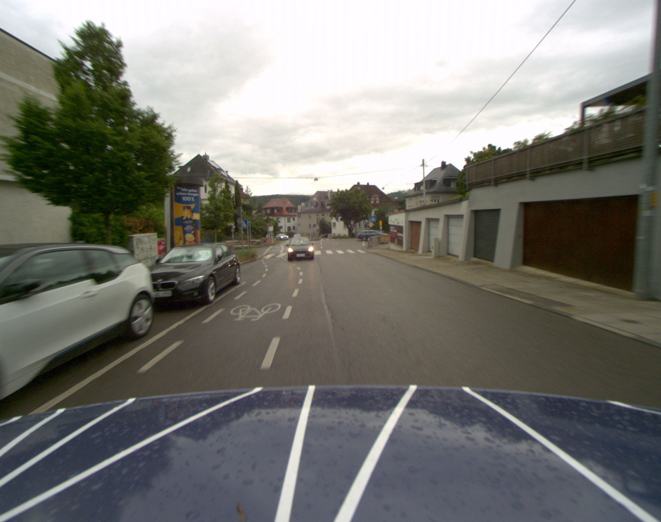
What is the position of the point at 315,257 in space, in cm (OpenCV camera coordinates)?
(-116, -32, 2181)

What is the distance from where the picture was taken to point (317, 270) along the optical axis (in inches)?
536

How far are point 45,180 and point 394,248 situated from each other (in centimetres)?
2576

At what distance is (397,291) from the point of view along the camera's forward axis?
28.6ft

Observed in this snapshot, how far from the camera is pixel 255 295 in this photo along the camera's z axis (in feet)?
28.0

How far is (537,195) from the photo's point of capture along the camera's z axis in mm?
9939

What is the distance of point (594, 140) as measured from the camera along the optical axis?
301 inches

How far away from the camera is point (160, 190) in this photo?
780cm

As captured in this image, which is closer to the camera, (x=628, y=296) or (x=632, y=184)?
(x=632, y=184)

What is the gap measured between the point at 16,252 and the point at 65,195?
4.07m

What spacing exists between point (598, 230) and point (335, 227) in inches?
2769

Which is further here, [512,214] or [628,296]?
[512,214]

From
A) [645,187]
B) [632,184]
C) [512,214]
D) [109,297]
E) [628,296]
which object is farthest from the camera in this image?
[512,214]

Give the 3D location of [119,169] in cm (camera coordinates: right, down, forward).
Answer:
(-488, -211, 649)

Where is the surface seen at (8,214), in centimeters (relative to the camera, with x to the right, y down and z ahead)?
(-947, -134, 814)

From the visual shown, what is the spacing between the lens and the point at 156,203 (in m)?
7.88

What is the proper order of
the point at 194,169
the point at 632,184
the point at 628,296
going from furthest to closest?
the point at 194,169 > the point at 628,296 > the point at 632,184

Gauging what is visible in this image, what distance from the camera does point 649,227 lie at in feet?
20.7

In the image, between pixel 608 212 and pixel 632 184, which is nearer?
pixel 632 184

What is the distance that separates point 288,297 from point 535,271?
8.47 meters

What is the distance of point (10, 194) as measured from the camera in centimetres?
818

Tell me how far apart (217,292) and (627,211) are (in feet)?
32.9

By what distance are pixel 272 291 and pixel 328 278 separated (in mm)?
2807
